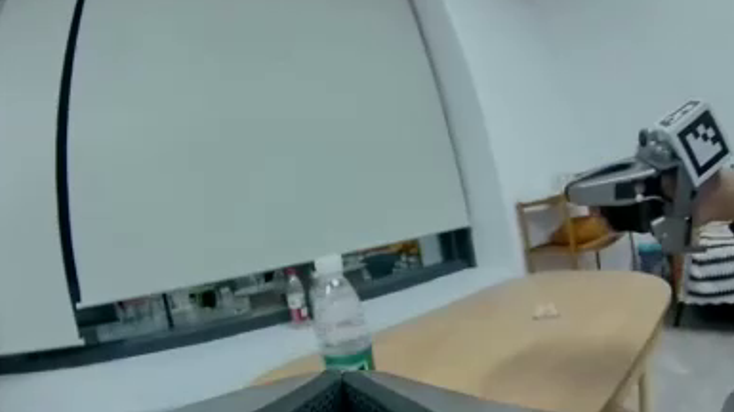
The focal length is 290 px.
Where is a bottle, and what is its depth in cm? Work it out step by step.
Location: (336, 329)
Edge pixels: (313, 321), (363, 309)
Span in the image = sqrt((363 - 313)**2 + (321 - 309)**2) = 51 px
Actual span ~ 5.8 cm
Distance = focal length * actual span / span in the image = 290 * 5.8 / 51 = 33.0 cm
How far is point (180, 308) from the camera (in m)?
0.991
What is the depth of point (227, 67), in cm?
106.5
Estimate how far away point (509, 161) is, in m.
1.257
